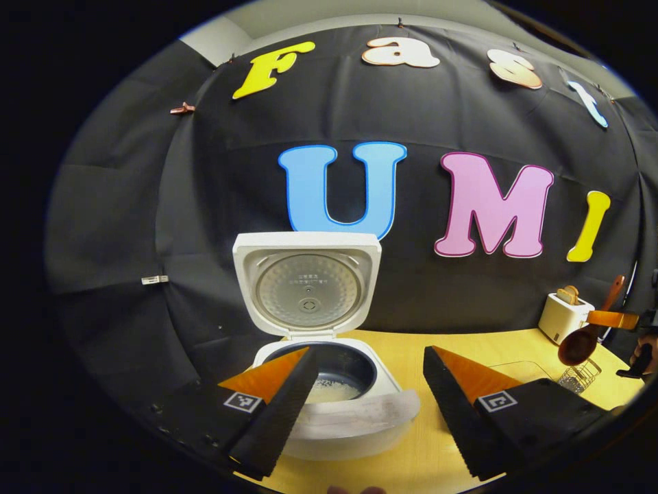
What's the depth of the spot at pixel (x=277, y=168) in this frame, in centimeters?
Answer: 58.0
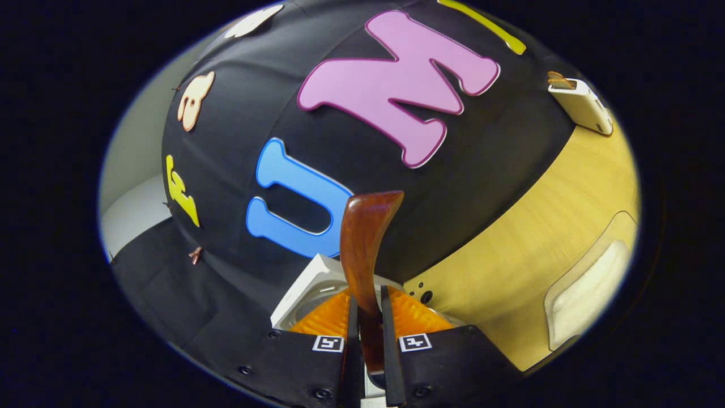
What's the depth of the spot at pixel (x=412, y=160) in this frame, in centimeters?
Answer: 32.8
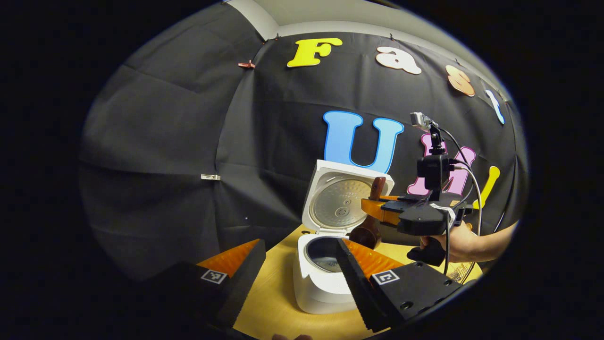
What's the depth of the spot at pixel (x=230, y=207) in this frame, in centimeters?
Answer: 69.8
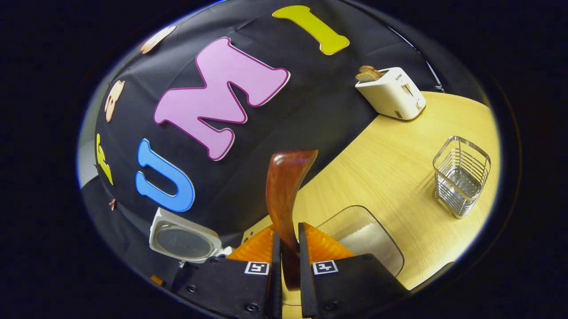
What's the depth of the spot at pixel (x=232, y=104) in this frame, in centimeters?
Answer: 33.2
